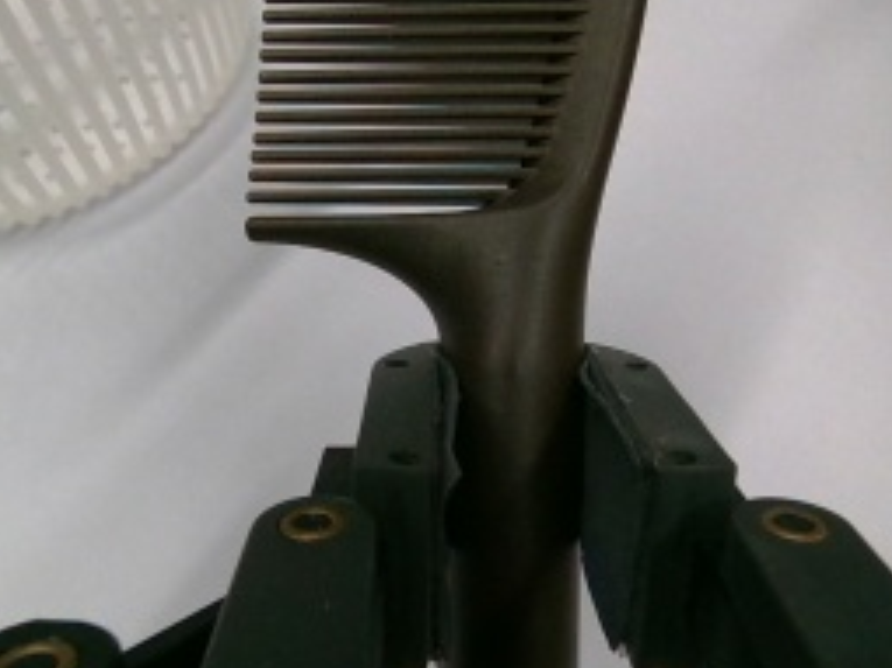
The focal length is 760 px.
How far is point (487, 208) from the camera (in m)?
0.089
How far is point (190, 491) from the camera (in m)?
0.170
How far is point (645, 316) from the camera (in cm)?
19.6
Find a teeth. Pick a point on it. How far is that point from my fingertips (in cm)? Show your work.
Where the fingertips would meet: at (526, 423), depth ≈ 11.2 cm
Teeth: at (414, 78), depth ≈ 8.9 cm
Ahead = object depth - fingertip depth = 8.9 - 11.2 = -2.3 cm
Right of the fingertips ≈ -1.5 cm
Down from the fingertips ≈ -4.1 cm
Straight-line distance = √(ahead² + right² + down²) = √((-2.3)² + (-1.5)² + (-4.1)²) = 4.9 cm
